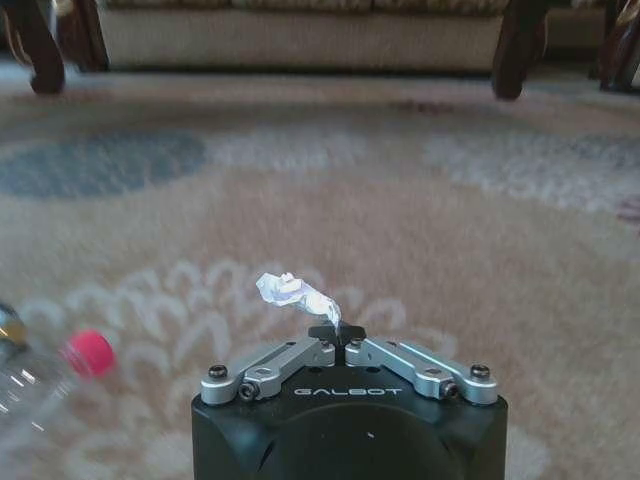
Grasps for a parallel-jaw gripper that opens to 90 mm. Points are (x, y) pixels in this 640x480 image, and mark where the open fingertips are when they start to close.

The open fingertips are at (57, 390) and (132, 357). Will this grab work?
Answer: Yes

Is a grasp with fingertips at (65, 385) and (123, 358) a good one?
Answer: Yes

